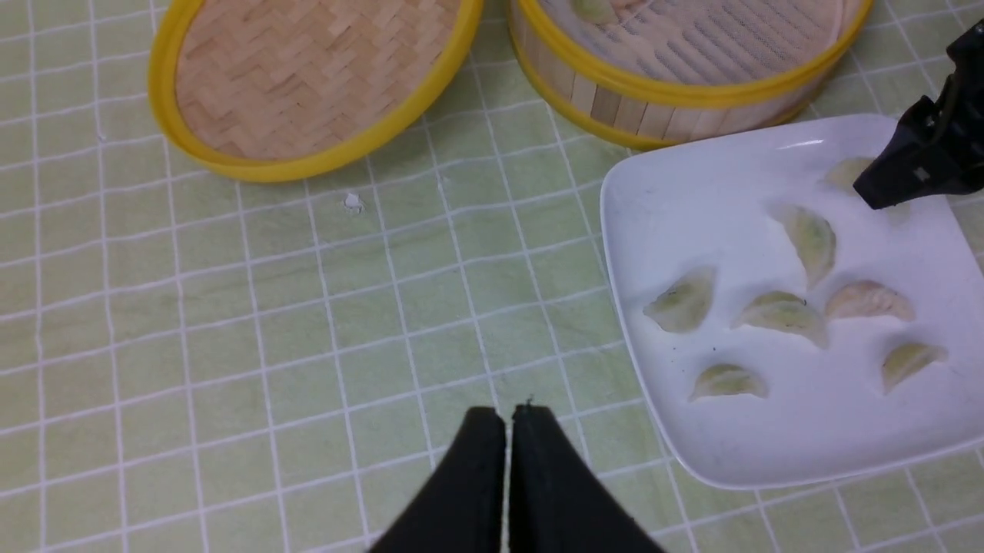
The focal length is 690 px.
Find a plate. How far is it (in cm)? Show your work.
Pixel: (688, 193)
Edges: (767, 129), (835, 477)
Span in pixels = sqrt((835 - 767)**2 + (477 - 129)**2) = 355 px
Physical span ~ 23.9 cm
Depth = focal length * physical span / span in pixels = 690 * 23.9 / 355 = 46.5 cm
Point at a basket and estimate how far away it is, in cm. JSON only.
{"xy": [292, 81], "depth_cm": 51.7}
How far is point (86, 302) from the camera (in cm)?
47.5
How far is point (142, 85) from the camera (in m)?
0.536
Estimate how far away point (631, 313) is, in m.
0.457
